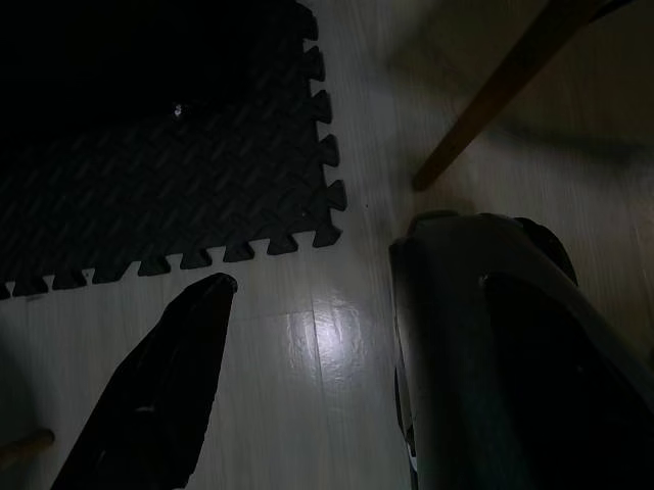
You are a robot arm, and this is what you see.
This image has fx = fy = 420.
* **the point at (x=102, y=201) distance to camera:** 0.50m
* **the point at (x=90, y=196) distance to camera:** 0.50m
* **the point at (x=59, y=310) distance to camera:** 0.51m
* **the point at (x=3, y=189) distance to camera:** 0.51m
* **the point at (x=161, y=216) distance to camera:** 0.49m
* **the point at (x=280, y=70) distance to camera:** 0.48m
